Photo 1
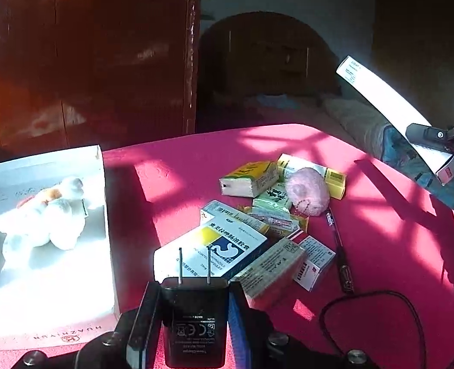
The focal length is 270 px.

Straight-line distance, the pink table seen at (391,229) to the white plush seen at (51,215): 42.3 cm.
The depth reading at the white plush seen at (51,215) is 20.5 cm.
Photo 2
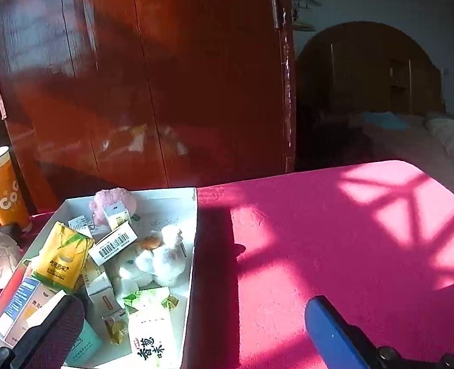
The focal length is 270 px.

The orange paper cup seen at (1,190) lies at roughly 33.8 cm from the camera.
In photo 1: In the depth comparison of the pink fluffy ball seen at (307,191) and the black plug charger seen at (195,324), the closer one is the black plug charger.
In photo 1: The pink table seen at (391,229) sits 32.9 cm from the camera.
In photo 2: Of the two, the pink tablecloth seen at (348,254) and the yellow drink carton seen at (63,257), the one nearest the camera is the yellow drink carton.
